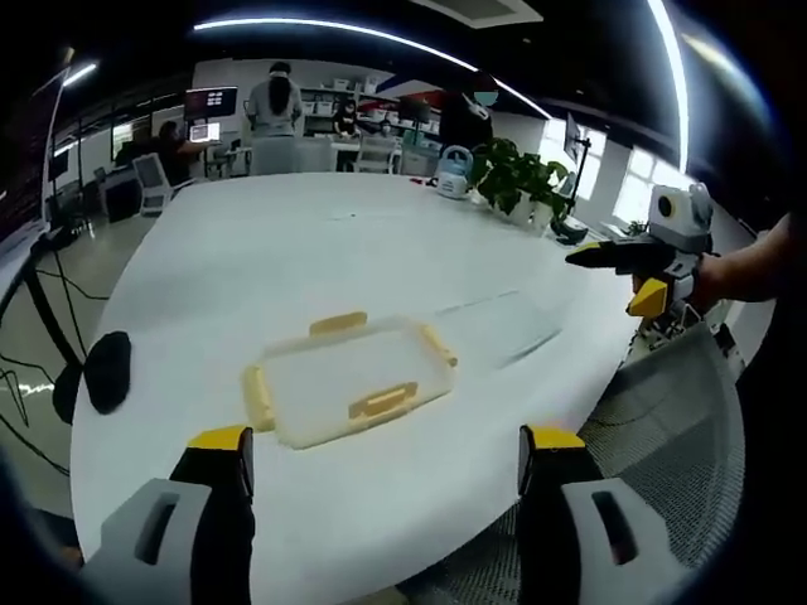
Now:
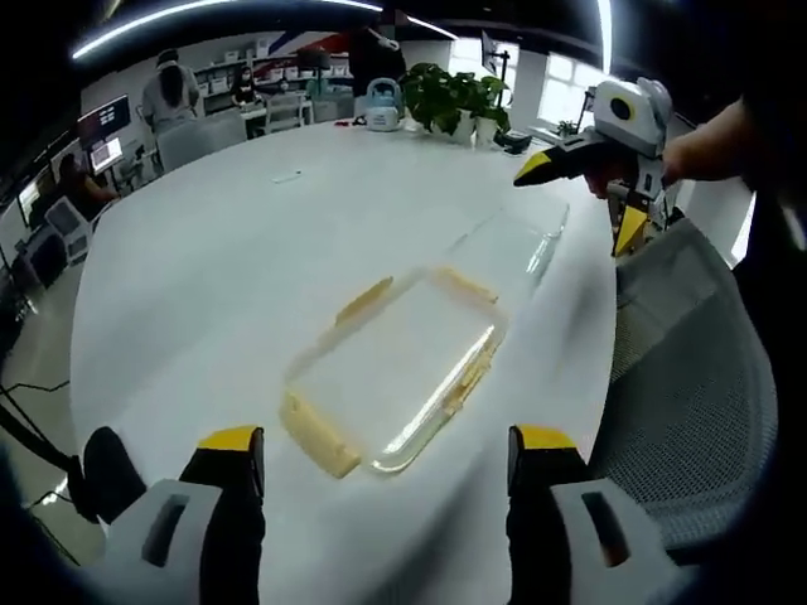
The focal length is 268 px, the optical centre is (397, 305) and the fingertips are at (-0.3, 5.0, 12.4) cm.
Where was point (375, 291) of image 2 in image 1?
[347, 320]
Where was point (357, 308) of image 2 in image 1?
[329, 328]
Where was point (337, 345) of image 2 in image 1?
[303, 351]
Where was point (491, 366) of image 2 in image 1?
[413, 412]
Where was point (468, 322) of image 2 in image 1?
[416, 371]
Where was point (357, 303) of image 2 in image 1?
[328, 323]
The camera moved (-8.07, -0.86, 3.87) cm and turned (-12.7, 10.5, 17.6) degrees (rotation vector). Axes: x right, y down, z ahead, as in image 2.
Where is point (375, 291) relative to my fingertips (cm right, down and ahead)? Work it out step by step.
Same point in image 1: (347, 320)
Lens distortion: small
With the camera's turn undone = (347, 320) rotated by (12.7, -10.5, -17.6) degrees = (292, 283)
Disparity in x = 292 − 375 = -83 px
Pixels from centre = 292 − 397 = -105 px
Depth = (focal length × move right − pixels from centre × move ahead) ÷ disparity = (268 × (-8.07) − (-105) × 3.87) ÷ (-83) = (-2162.76 − (-406.35)) ÷ (-83) = -1756.41 ÷ (-83) = 21.2 cm
Right of the camera = (x − centre x) × depth ÷ focal length = (375 − 397) × 21.2 ÷ 268 = -1.7 cm
Down from the camera = (y − centre y) × depth ÷ focal length = (291 − 305) × 21.2 ÷ 268 = -1.1 cm
From the fingertips = (right, down, depth) − fingertips = (-1.7, -1.1, 21.2) − (-0.3, 5.0, 12.4) = (-1.4, -6.1, 8.8) cm
Between the fingers? no
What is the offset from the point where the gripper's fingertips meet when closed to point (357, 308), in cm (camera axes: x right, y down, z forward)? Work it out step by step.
Same point in image 1: (329, 328)
Lens distortion: small
With the camera's turn undone = (329, 328) rotated by (12.7, -10.5, -17.6) degrees = (276, 297)
Disparity in x = 276 − 357 = -81 px
Pixels from centre = 276 − 397 = -121 px
Depth = (focal length × move right − pixels from centre × move ahead) ÷ disparity = (268 × (-8.07) − (-121) × 3.87) ÷ (-81) = (-2162.76 − (-468.27)) ÷ (-81) = -1694.49 ÷ (-81) = 20.9 cm
Right of the camera = (x − centre x) × depth ÷ focal length = (357 − 397) × 20.9 ÷ 268 = -3.1 cm
Down from the camera = (y − centre y) × depth ÷ focal length = (308 − 305) × 20.9 ÷ 268 = 0.2 cm
From the fingertips = (right, down, depth) − fingertips = (-3.1, 0.2, 20.9) − (-0.3, 5.0, 12.4) = (-2.8, -4.8, 8.5) cm
Between the fingers? no
